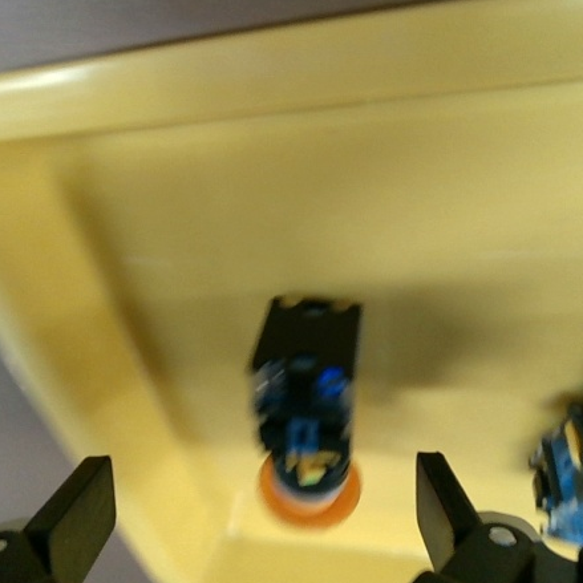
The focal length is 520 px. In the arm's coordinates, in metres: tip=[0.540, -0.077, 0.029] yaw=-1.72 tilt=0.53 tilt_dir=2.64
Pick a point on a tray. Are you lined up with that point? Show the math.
Tray: at (138, 194)
Where the gripper would land: (265, 462)
Error right in the picture ~ -0.043 m
Error up in the picture ~ 0.075 m
Picture right, in the arm's axes = (cos(yaw), sin(yaw)) = (cos(-1.72), sin(-1.72)) = (-0.149, -0.989)
Picture up, in the arm's axes = (-sin(yaw), cos(yaw)) = (0.989, -0.149)
Move = error right * picture right + error up * picture up = -0.043 * (-0.149, -0.989) + 0.075 * (0.989, -0.149) = (0.081, 0.031) m
Goal = tip + move = (0.540, -0.077) + (0.081, 0.031) = (0.621, -0.046) m
Length of the move = sqrt(0.081**2 + 0.031**2) = 0.087 m
Lined up (within 0.02 m)? 0.087 >= 0.02, so no
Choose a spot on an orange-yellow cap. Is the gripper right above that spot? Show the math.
Orange-yellow cap: at (307, 510)
Where the gripper would land: (265, 462)
Error right in the picture ~ 0.014 m
Error up in the picture ~ -0.022 m
Picture right, in the arm's axes = (cos(yaw), sin(yaw)) = (cos(-1.72), sin(-1.72)) = (-0.149, -0.989)
Picture up, in the arm's axes = (-sin(yaw), cos(yaw)) = (0.989, -0.149)
Move = error right * picture right + error up * picture up = 0.014 * (-0.149, -0.989) + (-0.022) * (0.989, -0.149) = (-0.024, -0.011) m
Goal = tip + move = (0.540, -0.077) + (-0.024, -0.011) = (0.516, -0.088) m
Length of the move = sqrt((-0.024)**2 + (-0.011)**2) = 0.026 m
Lined up (within 0.02 m)? 0.026 >= 0.02, so no
